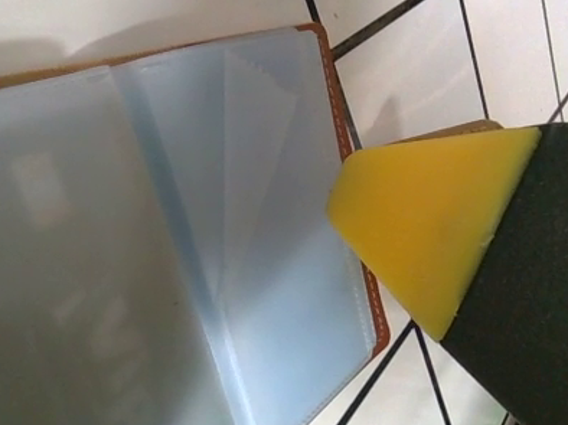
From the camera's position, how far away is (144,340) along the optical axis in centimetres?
10.1

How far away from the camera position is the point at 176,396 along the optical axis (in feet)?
0.350

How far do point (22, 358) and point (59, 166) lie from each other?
31 millimetres

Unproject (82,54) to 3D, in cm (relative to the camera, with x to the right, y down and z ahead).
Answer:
(-4.0, -3.2, 11.5)

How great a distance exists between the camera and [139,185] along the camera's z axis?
0.105 m

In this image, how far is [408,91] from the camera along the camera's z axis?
21.3 cm

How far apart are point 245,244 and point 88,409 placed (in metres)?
0.056

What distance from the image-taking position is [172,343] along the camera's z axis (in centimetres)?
10.7

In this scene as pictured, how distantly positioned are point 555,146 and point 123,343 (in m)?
0.075

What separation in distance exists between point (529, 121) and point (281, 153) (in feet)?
0.684

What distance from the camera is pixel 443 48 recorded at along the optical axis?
23.5 cm

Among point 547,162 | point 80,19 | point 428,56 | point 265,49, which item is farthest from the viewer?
point 428,56

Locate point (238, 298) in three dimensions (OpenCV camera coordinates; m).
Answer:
(-0.011, 0.020, 0.131)

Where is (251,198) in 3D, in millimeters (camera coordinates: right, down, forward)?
(-8, -3, 136)

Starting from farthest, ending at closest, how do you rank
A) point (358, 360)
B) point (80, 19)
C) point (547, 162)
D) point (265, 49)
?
point (358, 360)
point (265, 49)
point (80, 19)
point (547, 162)

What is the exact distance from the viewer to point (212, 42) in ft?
0.439

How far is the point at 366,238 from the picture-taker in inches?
4.14

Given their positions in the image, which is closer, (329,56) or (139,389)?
(139,389)

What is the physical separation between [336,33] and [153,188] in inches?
3.68

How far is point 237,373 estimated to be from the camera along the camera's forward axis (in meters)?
0.131

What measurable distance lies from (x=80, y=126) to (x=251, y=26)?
71 mm

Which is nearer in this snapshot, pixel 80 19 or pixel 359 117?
pixel 80 19

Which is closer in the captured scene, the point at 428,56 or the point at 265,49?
the point at 265,49
